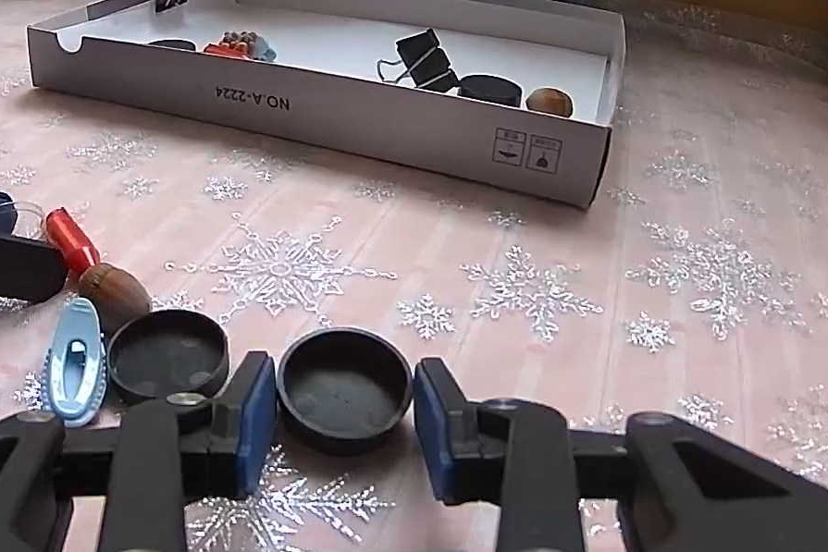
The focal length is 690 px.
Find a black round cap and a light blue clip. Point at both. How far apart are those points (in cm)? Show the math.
Black round cap: pixel (345, 390), depth ≈ 15.5 cm
Light blue clip: pixel (75, 361), depth ≈ 16.9 cm
Gap in the image plane ≈ 7.1 cm
Depth gap = 16.9 - 15.5 = 1.4 cm
Distance = sqrt(gap in the image plane^2 + depth gap^2) = sqrt(7.1^2 + 1.4^2) = 7.2 cm
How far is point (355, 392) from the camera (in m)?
0.154
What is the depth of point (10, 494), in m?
0.065
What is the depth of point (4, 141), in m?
0.301
